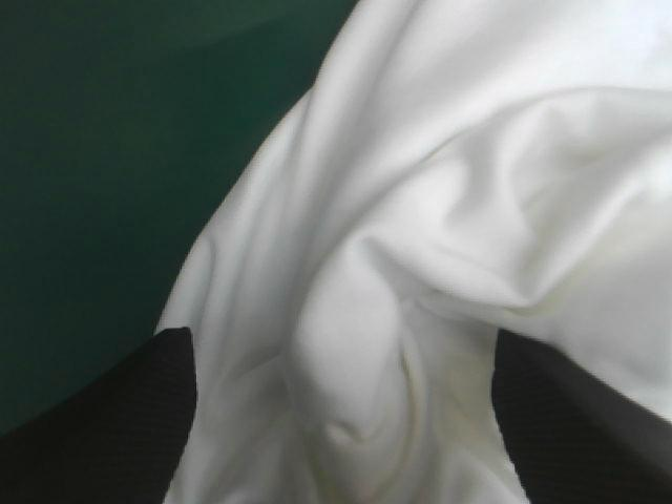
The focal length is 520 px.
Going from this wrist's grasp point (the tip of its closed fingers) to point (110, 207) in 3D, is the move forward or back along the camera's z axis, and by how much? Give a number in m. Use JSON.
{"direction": "forward", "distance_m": 0.043}

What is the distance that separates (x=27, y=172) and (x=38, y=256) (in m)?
0.028

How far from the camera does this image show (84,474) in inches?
2.90

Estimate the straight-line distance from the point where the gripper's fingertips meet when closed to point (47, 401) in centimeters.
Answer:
9.7

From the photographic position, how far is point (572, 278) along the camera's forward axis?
0.363 feet

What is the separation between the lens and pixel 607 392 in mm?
89

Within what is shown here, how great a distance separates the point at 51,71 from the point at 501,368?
0.542 feet

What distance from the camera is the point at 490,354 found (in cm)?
12.5

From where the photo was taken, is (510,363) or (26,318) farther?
(26,318)

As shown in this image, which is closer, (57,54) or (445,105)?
(445,105)

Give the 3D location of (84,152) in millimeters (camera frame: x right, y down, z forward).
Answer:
(-81, -24, 169)

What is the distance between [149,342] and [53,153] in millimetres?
93

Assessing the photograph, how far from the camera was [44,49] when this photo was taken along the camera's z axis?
175 mm

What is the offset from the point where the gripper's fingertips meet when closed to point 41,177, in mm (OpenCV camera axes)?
(-96, -48, 46)

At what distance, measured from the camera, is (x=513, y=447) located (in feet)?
0.369

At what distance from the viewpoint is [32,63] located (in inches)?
6.86

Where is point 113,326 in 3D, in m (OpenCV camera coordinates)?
(-0.068, 0.030, 0.160)

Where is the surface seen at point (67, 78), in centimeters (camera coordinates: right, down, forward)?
(-8.8, -4.9, 17.3)

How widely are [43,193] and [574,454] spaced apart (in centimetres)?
16.3

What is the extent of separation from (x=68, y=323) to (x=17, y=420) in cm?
3.2

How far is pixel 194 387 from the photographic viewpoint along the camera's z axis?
0.121 metres

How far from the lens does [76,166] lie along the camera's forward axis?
0.552ft

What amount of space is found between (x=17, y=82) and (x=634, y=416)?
0.635 feet

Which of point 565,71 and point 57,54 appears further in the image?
point 57,54

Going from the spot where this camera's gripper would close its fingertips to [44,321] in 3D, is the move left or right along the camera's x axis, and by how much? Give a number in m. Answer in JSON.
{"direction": "left", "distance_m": 0.091}
